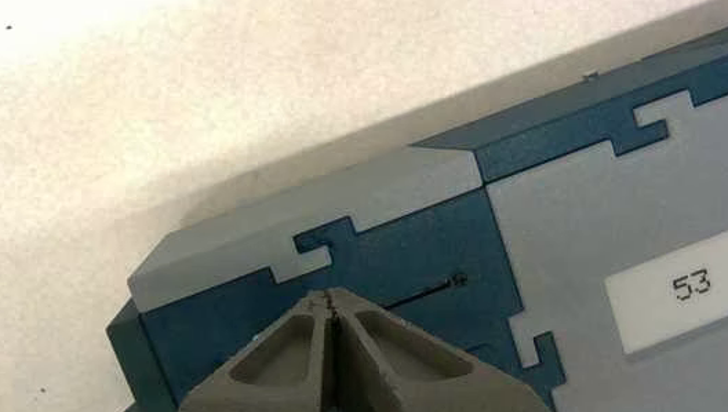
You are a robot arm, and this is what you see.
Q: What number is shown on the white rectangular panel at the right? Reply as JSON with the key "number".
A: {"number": 53}
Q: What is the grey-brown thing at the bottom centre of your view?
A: Your gripper's fingers
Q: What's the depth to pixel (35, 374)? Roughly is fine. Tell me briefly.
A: Roughly 234 mm from the viewpoint.
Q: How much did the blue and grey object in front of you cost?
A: I can't tell its price from this photo.
